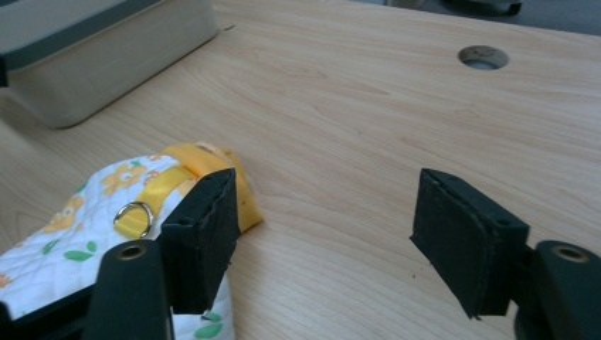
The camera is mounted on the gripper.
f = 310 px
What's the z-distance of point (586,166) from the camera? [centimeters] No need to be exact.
23

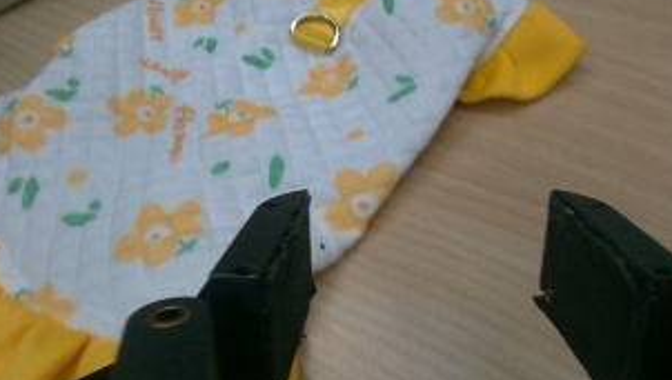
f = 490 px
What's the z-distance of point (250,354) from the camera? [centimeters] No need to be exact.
7

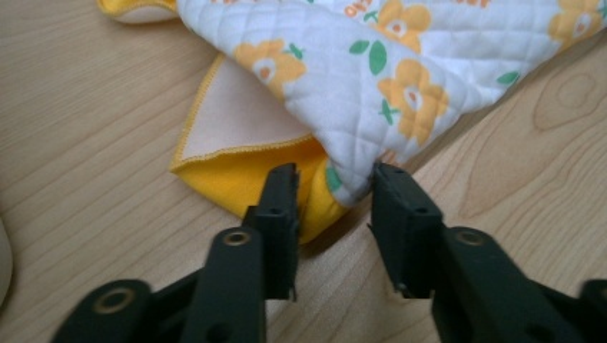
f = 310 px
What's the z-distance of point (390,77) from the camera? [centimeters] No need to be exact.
9

